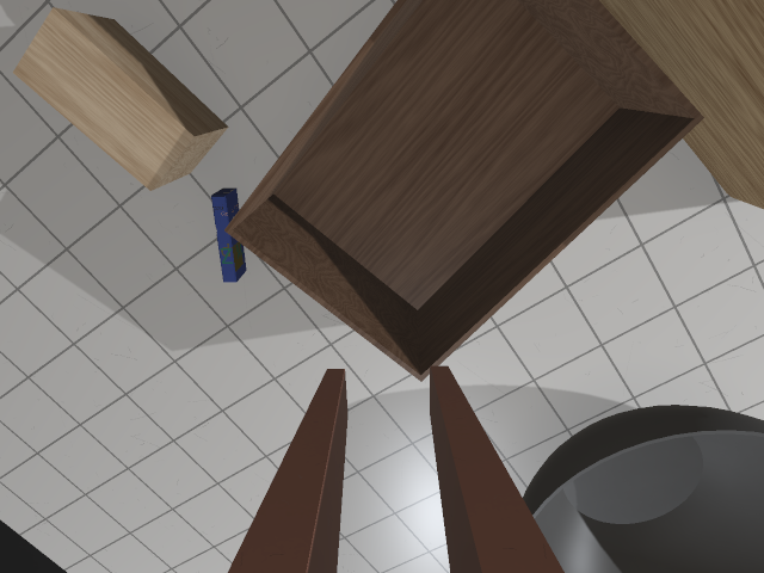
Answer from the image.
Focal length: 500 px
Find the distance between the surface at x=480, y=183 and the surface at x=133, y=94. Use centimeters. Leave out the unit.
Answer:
21.4
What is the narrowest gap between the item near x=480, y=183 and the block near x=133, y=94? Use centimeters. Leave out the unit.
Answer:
4.6
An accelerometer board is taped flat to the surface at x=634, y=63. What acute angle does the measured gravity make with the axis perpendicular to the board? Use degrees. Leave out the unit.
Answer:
90
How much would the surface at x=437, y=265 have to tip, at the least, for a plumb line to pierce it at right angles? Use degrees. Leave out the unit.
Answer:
0
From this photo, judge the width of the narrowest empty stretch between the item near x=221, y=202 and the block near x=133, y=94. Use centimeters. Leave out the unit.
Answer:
2.2
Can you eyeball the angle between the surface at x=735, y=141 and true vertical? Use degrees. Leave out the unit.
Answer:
0
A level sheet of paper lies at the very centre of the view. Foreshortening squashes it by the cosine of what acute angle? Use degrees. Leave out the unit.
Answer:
23
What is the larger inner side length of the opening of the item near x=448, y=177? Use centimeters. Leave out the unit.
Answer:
18.9
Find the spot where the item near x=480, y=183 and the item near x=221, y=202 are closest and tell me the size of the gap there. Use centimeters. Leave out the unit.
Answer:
2.2
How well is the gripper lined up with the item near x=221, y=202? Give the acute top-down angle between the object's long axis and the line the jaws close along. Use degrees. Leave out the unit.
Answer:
89
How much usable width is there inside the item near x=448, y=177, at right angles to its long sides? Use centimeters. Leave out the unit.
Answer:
13.4
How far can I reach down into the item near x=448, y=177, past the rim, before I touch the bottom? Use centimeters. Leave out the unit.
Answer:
8.9
